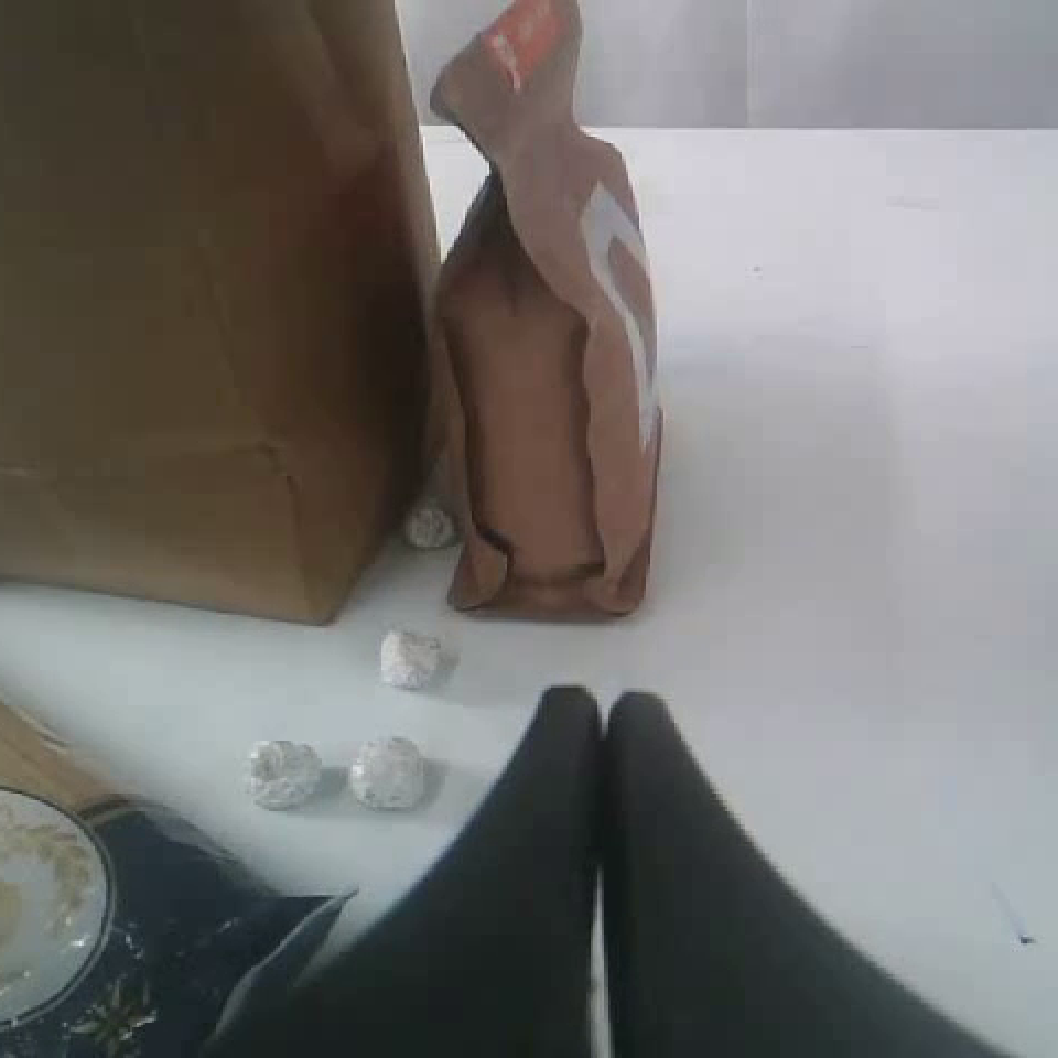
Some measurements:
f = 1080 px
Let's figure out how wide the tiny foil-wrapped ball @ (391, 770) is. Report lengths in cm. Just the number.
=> 2
